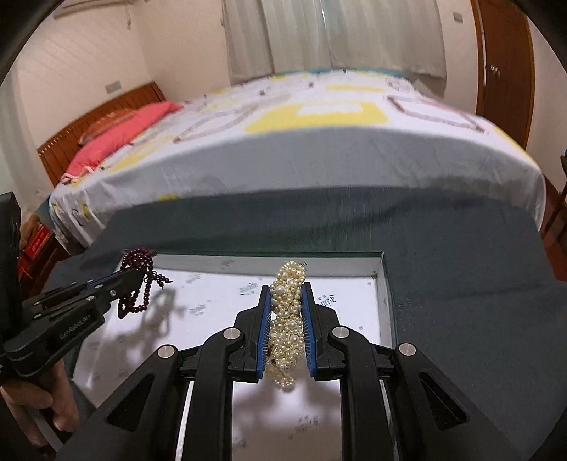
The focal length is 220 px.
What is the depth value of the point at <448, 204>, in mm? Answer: Roughly 255 mm from the viewpoint.
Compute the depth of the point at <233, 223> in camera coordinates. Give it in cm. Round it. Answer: Roughly 31 cm from the viewpoint.
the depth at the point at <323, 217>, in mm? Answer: Roughly 280 mm from the viewpoint.
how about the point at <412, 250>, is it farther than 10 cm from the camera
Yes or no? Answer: yes
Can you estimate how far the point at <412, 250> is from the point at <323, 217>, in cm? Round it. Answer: Roughly 12 cm in a straight line.
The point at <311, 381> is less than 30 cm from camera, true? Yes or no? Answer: yes
